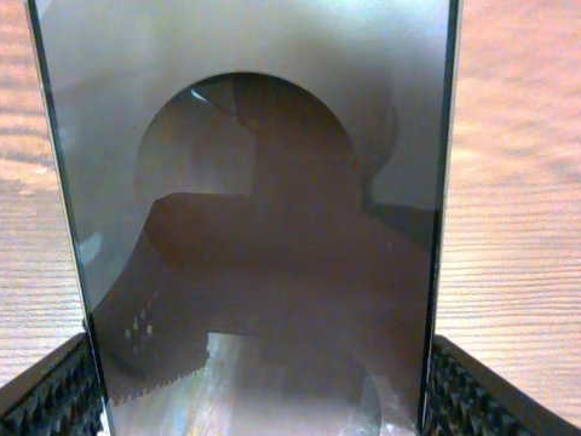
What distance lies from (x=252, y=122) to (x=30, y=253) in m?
0.17

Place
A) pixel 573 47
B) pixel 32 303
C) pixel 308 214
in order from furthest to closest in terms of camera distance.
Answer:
pixel 573 47 → pixel 32 303 → pixel 308 214

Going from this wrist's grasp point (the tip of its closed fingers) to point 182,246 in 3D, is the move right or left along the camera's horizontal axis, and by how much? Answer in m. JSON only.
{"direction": "left", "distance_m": 0.017}

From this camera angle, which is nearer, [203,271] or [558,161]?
[203,271]

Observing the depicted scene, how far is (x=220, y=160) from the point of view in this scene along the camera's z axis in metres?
0.08

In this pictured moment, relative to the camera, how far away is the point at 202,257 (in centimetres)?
8.1

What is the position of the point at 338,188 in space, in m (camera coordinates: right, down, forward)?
(0.009, -0.006, 0.079)

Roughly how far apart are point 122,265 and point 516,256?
219 millimetres

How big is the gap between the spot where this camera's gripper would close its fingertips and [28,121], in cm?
16.4

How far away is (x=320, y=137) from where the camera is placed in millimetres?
76

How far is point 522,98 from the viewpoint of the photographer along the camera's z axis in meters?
0.22

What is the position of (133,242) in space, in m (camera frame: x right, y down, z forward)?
(-0.032, 0.005, 0.079)

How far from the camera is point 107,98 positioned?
0.236ft

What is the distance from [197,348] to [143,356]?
12 millimetres

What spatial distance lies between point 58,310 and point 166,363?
13.6 centimetres

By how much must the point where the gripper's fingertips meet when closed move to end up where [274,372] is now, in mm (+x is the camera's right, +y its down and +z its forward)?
(2, 1, -6)

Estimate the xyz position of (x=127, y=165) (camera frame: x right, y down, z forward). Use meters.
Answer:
(-0.032, -0.010, 0.075)

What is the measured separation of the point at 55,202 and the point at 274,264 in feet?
0.49

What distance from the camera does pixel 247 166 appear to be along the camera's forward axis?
0.253 feet

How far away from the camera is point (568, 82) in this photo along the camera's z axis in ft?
0.72

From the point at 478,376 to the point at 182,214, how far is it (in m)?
0.06

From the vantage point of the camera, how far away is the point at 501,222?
22.3 cm

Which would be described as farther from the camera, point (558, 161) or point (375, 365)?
point (558, 161)

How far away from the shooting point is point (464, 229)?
220 millimetres

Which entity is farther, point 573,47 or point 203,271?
point 573,47

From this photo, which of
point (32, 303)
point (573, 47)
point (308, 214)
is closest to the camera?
point (308, 214)

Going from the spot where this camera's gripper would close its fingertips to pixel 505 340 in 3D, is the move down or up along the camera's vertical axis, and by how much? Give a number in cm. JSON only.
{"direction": "down", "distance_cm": 3.7}
